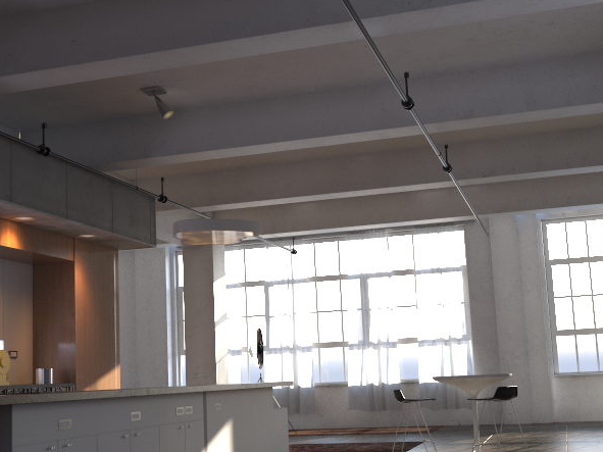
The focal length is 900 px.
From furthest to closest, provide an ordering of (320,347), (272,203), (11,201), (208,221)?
(320,347)
(272,203)
(208,221)
(11,201)

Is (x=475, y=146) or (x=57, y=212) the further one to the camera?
(x=475, y=146)

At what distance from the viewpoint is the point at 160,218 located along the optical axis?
14.1 metres

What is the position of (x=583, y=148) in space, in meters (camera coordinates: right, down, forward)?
(3.55, -0.98, 11.53)

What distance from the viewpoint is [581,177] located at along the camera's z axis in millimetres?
14264

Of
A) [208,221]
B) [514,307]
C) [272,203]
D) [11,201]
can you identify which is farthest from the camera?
[514,307]

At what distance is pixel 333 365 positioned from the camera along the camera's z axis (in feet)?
58.5

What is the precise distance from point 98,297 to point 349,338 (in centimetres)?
770

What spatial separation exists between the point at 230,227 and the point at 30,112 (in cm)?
250

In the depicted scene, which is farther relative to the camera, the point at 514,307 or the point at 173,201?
the point at 514,307

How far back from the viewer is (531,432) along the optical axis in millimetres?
14249

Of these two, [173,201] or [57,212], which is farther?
[173,201]

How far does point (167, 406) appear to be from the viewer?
24.5 ft

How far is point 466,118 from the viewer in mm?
9057

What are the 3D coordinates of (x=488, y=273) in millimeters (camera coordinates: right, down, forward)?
(3526, 910, 17149)

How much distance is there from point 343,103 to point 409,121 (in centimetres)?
73

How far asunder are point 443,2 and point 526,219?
1141 centimetres

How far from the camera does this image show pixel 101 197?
1010cm

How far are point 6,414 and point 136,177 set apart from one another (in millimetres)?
7910

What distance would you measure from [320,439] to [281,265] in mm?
4618

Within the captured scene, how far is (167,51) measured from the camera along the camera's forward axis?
6.82 m

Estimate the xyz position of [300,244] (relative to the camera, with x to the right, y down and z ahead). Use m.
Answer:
(-0.02, 0.37, 18.23)

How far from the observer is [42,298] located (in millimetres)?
10400
